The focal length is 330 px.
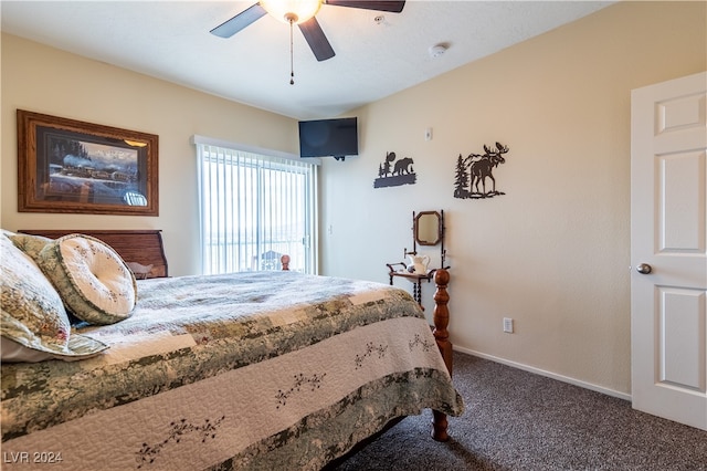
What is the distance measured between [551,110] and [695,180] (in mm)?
1034

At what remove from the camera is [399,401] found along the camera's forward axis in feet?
5.12

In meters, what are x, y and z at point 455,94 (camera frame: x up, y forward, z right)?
(1.36, 3.14, 0.98)

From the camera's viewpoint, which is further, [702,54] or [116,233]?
[116,233]

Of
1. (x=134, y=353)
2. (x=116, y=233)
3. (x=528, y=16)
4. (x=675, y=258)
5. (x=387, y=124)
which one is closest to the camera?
(x=134, y=353)

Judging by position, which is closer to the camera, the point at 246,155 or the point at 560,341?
the point at 560,341

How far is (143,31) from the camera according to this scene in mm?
2471

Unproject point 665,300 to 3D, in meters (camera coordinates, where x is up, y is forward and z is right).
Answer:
(-0.39, 1.97, 1.89)

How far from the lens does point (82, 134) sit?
278cm

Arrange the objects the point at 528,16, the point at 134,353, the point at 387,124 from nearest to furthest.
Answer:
the point at 134,353 < the point at 528,16 < the point at 387,124

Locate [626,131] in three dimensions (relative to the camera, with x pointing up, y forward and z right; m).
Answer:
(0.70, 2.19, 1.83)

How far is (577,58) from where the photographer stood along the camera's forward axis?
242 cm

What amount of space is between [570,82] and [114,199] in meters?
3.91

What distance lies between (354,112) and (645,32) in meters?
2.75

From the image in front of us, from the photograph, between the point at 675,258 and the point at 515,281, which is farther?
the point at 515,281

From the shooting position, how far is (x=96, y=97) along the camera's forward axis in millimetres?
2863

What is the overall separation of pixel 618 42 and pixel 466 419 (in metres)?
2.70

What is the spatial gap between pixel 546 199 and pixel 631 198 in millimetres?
549

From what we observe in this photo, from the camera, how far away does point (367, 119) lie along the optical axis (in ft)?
13.0

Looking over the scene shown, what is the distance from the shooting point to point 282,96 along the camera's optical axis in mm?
3697

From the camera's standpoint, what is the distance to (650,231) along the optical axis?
2.01 m

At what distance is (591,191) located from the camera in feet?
7.73

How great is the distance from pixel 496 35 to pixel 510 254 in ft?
5.81
